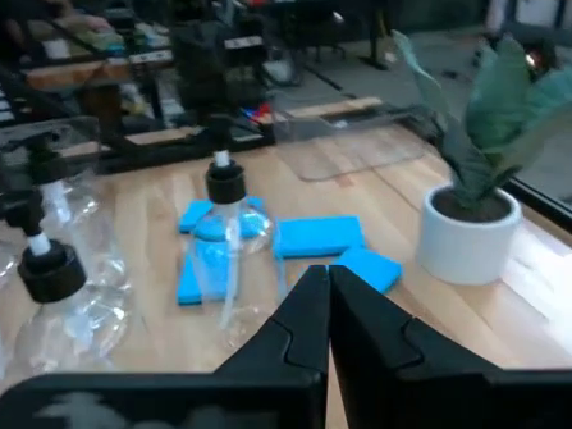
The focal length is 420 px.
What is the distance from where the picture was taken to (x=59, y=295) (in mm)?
227

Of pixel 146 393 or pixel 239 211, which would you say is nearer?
pixel 146 393

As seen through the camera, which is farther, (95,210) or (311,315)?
(95,210)

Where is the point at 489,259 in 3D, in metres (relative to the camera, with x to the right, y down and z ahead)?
(0.196, 0.043, 0.395)

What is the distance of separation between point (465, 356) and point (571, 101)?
11.97 inches

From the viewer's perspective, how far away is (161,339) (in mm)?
392

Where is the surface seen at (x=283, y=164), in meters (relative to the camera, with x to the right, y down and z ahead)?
(-0.004, -0.083, 0.697)

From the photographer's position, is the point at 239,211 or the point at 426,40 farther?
the point at 426,40

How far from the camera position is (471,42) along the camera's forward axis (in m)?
4.515

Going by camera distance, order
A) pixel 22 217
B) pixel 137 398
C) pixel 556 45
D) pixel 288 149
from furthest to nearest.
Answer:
pixel 556 45, pixel 288 149, pixel 22 217, pixel 137 398

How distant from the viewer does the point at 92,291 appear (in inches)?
10.00

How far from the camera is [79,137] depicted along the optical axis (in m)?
0.654

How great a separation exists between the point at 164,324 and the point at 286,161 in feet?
1.235

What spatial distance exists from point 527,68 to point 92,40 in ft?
5.680

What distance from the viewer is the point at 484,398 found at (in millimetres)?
37

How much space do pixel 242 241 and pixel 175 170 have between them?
1.415 feet

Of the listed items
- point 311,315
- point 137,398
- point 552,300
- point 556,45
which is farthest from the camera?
point 556,45

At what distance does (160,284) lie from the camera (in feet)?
1.507

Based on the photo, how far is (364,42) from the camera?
4.150 meters

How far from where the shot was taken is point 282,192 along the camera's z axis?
615 millimetres

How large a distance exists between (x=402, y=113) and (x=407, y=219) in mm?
342

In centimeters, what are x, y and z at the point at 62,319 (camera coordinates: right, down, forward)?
(-12.6, 5.9, 23.5)

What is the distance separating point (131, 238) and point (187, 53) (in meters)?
0.245
